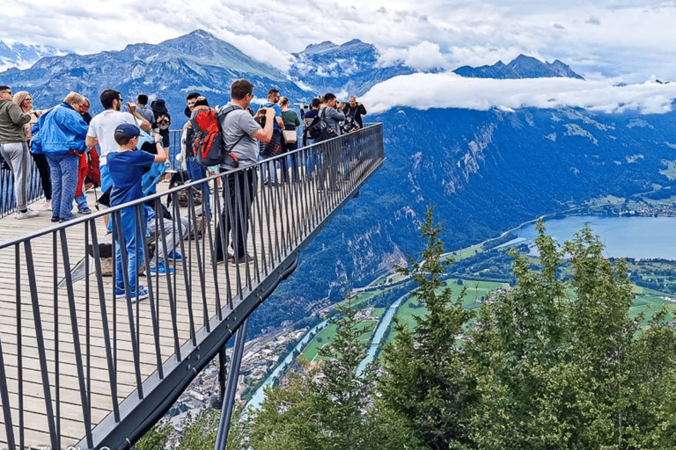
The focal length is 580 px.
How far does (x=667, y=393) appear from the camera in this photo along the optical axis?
68.5 feet

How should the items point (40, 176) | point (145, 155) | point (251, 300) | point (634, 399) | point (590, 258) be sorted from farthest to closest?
point (590, 258)
point (634, 399)
point (40, 176)
point (251, 300)
point (145, 155)

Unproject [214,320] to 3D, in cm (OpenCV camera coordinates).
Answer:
(-125, 97, 587)

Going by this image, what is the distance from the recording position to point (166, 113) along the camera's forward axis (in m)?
13.2

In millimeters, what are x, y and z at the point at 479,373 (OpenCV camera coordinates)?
(5162, 5451, 21156)

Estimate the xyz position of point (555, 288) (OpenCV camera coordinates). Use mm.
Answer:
(8795, 2576, 23375)

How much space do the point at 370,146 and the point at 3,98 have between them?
11.2 meters

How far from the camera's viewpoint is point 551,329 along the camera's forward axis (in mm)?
23219

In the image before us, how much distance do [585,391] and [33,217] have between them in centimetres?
1989

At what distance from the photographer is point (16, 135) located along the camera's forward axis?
9.83m

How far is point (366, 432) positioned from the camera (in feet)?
68.5

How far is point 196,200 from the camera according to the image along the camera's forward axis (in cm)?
1204

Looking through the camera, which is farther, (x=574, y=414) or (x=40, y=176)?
(x=574, y=414)

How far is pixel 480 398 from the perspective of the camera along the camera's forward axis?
71.4ft

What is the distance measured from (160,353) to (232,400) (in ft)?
13.6

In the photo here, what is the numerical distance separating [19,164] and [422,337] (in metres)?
15.8

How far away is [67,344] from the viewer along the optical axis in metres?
5.18

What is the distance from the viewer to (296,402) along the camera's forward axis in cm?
3588

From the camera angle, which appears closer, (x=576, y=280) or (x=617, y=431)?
(x=617, y=431)

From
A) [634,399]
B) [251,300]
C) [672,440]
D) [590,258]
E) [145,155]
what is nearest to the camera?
[145,155]

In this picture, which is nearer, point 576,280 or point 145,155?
point 145,155

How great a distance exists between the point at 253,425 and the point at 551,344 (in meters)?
22.8

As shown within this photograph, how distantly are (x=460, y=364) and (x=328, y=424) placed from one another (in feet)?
18.3
